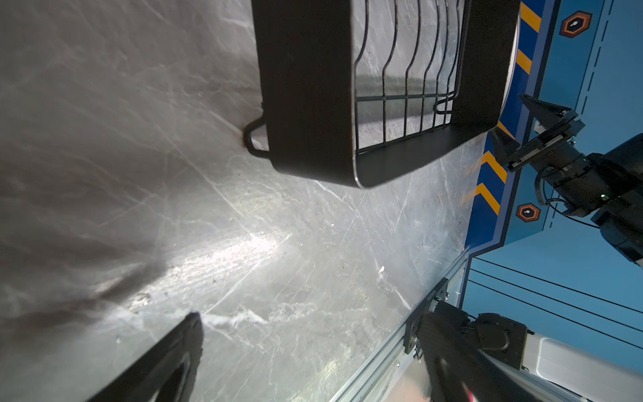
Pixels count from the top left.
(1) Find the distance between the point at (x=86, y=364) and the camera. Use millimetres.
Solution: approx. 97 millimetres
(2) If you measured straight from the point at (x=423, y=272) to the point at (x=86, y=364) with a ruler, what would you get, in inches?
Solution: approx. 17 inches
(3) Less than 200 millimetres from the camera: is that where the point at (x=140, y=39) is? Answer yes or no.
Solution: yes
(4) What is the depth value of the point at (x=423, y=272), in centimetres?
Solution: approx. 41 centimetres
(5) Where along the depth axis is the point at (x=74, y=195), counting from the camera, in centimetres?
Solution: approx. 8 centimetres
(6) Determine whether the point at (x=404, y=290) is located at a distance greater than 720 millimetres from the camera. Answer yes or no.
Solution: no
